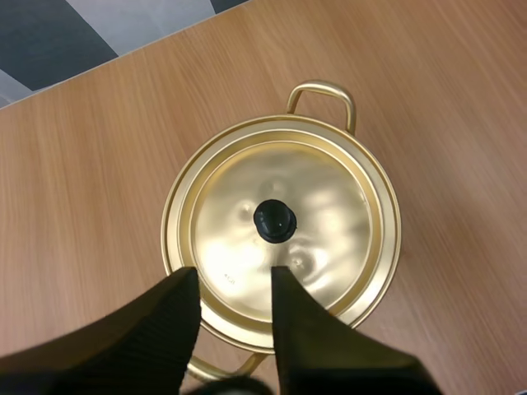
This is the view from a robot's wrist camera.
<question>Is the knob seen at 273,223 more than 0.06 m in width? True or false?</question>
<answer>False</answer>
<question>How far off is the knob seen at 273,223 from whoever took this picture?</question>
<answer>8.0 in</answer>
